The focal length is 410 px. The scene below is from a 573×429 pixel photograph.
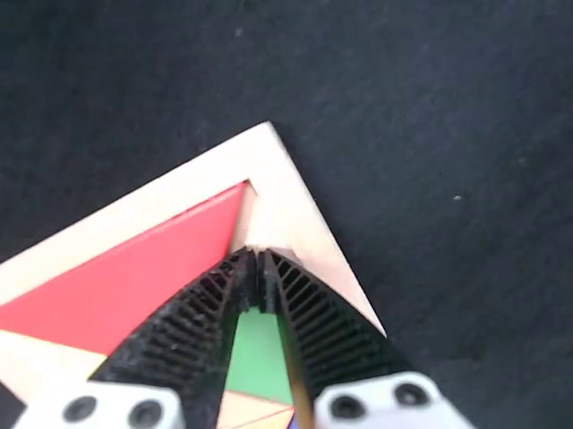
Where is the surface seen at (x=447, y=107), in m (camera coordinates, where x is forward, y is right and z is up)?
(0.104, 0.042, 0.026)

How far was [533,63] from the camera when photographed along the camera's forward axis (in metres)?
0.10

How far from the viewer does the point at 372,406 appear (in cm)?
7.3

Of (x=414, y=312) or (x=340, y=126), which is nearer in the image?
(x=340, y=126)

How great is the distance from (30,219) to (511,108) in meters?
0.14

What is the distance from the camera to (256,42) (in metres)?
0.10

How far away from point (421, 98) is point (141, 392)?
9.1cm

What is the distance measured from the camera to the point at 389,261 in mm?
125

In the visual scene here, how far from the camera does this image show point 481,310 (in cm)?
13.3

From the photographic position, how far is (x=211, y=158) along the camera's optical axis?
112mm

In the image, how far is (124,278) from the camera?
127 mm

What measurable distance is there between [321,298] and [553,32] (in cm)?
8.5

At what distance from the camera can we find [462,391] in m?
0.15

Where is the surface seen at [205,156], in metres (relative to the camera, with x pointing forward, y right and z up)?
(0.111, -0.021, 0.014)

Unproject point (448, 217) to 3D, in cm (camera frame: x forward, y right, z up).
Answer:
(11.9, 4.9, -0.3)

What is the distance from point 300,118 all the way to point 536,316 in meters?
0.10

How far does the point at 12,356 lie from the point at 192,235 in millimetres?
82

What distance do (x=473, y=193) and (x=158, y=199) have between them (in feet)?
0.29

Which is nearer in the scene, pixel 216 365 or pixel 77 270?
pixel 216 365

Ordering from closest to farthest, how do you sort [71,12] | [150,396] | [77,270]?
[150,396]
[71,12]
[77,270]

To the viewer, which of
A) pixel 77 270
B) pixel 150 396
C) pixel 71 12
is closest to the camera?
pixel 150 396

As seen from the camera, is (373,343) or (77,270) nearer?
(373,343)

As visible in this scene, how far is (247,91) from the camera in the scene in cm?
10.2
